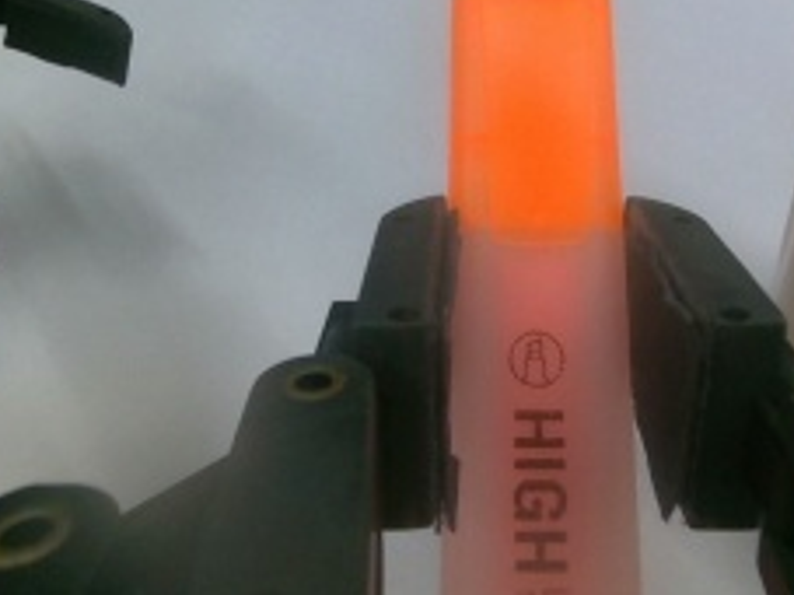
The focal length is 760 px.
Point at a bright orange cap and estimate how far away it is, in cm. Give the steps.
Position in the image: (533, 152)
Edge pixels: (452, 103), (613, 103)
Size in pixels = 613 − 452 = 161 px
Actual size ≈ 1.9 cm
Distance from the camera = focal length × actual size / size in pixels = 760 × 1.9 / 161 = 9.0 cm
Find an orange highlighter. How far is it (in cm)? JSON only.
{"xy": [543, 523], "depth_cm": 7.5}
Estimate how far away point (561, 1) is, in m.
0.089
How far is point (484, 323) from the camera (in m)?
0.080
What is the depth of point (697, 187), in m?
0.256
